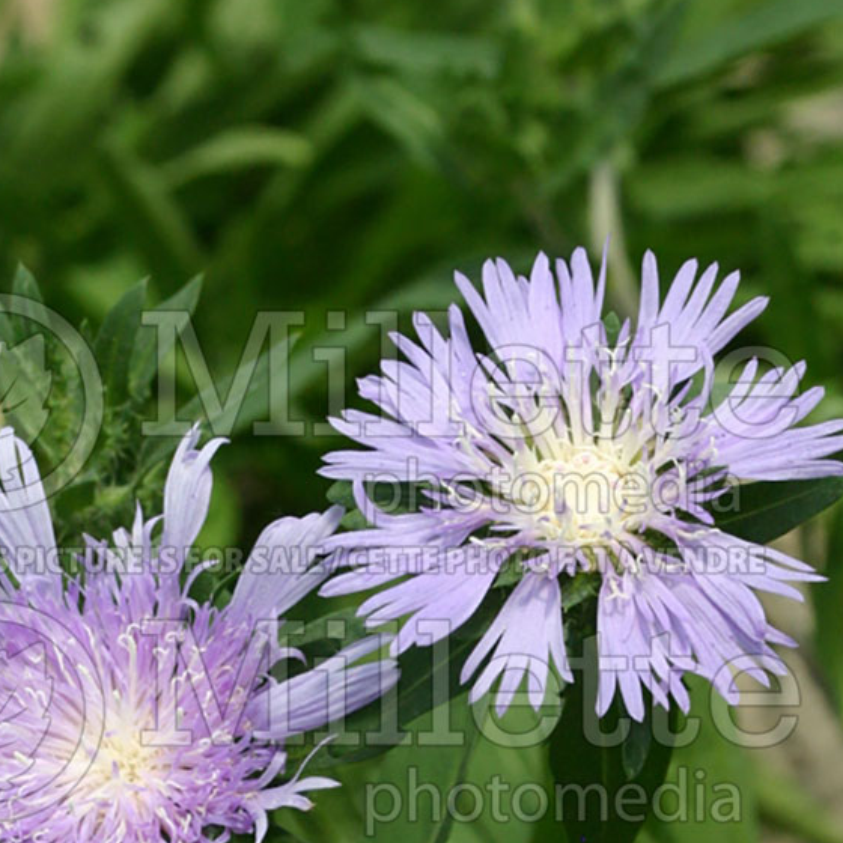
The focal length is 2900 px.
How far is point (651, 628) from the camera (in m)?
0.309
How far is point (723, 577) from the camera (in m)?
0.311
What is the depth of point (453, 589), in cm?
31.3
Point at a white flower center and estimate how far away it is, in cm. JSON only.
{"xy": [575, 493], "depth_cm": 31.9}
